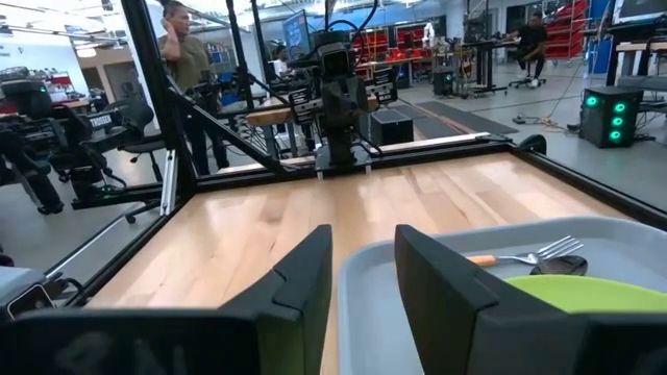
Q: How does the arm need to move the fingertips, in the gripper frame, to reach the tray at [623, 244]? Measure in meters.
A: 0.314 metres to the right, 0.136 metres down and 0.230 metres forward
Q: Operator question: how far should I jog the arm left/right and up/down to center on the orange-handled fork? Measure in meters.
A: 0.263 metres to the right and 0.147 metres down
Q: Teleop check — nudging the hand 0.5 metres forward, would it still be short of the orange-handled fork?
A: nope
